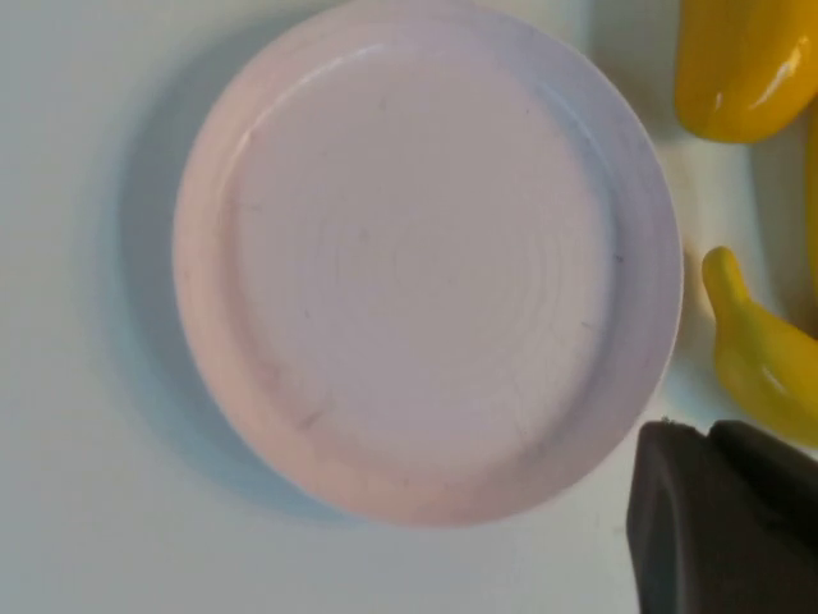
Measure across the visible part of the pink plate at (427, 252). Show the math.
True size: about 20.2 cm
Opposite edges: (174, 262), (680, 262)
Size in the image = 680 - 174 = 506 px
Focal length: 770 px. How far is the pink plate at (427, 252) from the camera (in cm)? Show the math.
Distance = focal length * true size / size in the image = 770 * 20.2 / 506 = 30.7 cm
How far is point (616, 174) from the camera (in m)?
0.322
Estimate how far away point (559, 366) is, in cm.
30.6
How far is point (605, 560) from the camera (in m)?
0.300
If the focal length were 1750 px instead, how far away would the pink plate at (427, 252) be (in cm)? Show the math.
Distance = focal length * true size / size in the image = 1750 * 20.2 / 506 = 69.9 cm
